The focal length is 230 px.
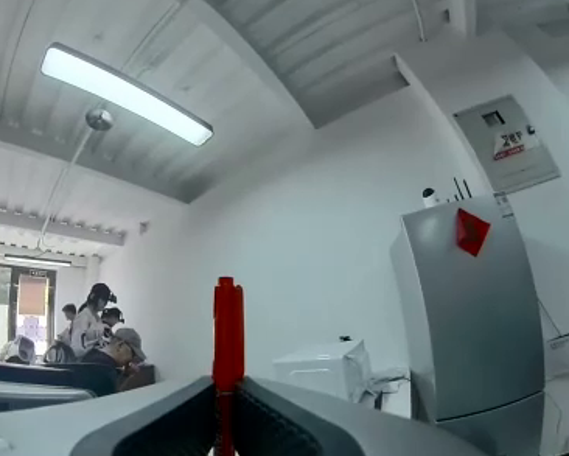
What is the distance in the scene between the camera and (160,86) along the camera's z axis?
147.7 centimetres

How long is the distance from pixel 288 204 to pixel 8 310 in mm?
5087

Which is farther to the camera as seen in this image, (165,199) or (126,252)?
(126,252)

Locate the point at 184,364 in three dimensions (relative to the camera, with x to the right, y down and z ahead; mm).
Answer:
(-1028, 1467, 2090)

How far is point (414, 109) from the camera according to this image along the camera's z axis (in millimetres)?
1660

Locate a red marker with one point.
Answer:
(224,414)

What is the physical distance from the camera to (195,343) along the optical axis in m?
2.085

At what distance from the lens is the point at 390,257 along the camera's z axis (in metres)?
1.434

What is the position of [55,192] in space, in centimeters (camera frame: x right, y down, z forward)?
(-237.9, -48.9, 178.3)

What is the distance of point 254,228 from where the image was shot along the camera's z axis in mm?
2071

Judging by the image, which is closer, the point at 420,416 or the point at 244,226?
the point at 420,416

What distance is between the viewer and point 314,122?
80.94 inches

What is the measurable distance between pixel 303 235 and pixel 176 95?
1.450 m

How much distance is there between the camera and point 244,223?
2135mm

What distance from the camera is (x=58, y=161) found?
4.829 ft

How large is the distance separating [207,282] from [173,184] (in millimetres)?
1256

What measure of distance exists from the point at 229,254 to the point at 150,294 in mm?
1468

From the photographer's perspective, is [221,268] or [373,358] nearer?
[373,358]
